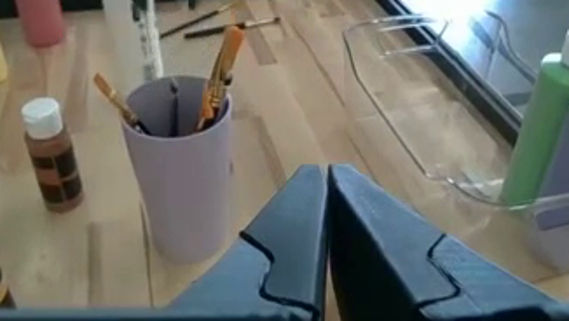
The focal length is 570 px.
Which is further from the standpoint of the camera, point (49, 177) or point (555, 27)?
point (555, 27)

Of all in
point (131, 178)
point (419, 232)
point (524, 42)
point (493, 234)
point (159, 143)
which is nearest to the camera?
point (419, 232)

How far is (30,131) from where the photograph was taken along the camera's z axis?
17.02 inches

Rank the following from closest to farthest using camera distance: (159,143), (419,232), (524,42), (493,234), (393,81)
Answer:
(419,232) → (159,143) → (493,234) → (393,81) → (524,42)

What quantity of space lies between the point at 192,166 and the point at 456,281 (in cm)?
33.2

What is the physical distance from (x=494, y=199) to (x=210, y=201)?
0.836 feet

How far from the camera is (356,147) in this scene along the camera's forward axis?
0.558 meters

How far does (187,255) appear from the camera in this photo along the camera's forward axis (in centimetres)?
44.6

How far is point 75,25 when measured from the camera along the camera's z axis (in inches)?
29.10

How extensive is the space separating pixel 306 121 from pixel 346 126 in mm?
42

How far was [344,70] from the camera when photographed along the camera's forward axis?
2.173 feet

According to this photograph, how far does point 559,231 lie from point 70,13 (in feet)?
2.158

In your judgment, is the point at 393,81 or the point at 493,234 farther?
the point at 393,81

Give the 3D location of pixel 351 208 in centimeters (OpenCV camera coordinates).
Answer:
(1.0, 0.7, 8.7)

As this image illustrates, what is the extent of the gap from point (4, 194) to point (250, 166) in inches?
8.57

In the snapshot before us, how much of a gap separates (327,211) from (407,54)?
25.18 inches

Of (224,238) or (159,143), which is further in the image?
(224,238)

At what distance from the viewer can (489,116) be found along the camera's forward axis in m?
0.591

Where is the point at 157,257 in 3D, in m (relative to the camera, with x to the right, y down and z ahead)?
(-0.099, 0.075, 0.452)

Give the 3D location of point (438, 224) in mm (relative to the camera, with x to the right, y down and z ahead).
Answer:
(130, 53, 485)

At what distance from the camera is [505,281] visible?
2.58 inches

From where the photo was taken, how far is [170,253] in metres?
0.447

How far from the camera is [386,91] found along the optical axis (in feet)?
2.077
